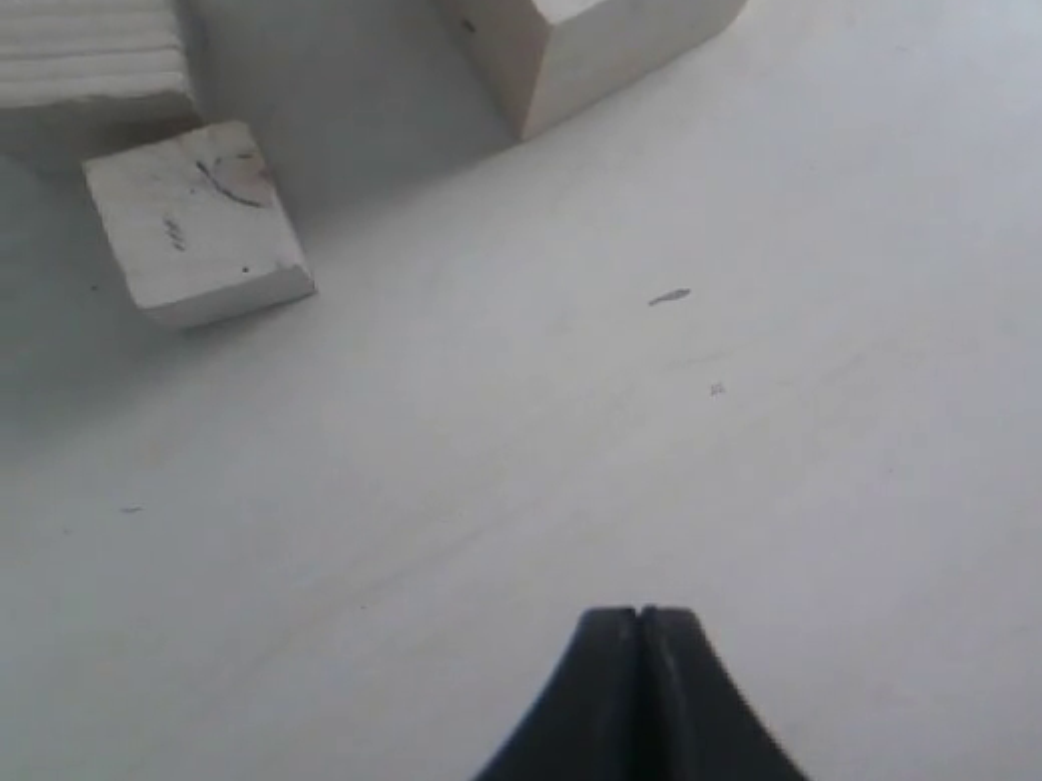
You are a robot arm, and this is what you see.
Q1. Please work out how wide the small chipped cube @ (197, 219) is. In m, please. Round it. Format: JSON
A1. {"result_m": 0.04}

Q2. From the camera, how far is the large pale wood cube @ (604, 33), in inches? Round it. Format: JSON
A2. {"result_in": 10}

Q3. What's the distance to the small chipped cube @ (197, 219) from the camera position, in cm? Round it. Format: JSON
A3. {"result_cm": 24}

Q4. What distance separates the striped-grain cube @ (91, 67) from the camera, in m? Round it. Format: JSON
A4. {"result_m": 0.23}

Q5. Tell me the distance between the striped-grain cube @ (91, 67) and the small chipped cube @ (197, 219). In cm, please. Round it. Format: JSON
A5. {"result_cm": 4}

